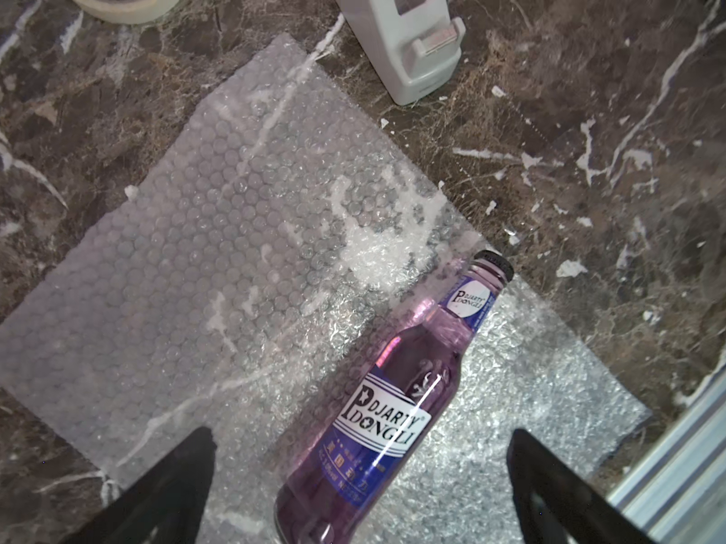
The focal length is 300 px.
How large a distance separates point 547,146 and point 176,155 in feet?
0.93

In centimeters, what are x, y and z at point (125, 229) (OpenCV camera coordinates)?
(-15.9, -2.6, 20.1)

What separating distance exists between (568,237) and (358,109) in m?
0.19

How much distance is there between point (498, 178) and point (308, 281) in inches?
6.58

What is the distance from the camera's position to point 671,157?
0.26 m

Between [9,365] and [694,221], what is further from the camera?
[694,221]

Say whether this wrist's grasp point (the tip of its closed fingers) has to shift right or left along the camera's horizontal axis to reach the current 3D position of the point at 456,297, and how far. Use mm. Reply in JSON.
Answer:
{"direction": "right", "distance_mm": 63}

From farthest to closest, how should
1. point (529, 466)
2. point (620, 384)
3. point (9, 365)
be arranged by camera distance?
point (620, 384) → point (9, 365) → point (529, 466)

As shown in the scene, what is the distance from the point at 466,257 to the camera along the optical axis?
241 mm

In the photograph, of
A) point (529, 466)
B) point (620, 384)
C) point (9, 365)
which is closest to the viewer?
point (529, 466)

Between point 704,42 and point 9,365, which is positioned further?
point 704,42

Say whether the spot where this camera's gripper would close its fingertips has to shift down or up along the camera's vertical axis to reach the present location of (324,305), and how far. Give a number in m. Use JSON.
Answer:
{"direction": "up", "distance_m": 0.027}

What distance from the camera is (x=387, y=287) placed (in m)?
0.23

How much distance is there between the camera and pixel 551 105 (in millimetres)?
247

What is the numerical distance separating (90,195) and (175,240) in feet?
0.23

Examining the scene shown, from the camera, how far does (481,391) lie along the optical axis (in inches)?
9.52

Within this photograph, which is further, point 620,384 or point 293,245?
point 620,384

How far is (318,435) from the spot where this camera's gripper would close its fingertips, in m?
0.15

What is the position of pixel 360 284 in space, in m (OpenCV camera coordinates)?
(-0.003, 0.009, 0.231)

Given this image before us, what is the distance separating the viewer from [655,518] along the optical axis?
0.850ft

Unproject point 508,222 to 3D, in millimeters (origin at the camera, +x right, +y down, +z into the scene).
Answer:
(116, -37, 244)

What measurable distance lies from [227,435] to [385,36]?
0.28m

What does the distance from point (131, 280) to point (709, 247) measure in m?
0.46

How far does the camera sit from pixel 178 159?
0.21 meters

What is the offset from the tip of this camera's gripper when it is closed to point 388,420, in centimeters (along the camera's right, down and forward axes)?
(1.6, 3.1, 8.5)

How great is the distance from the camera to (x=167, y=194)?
21.0 cm

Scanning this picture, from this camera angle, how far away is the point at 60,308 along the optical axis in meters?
0.21
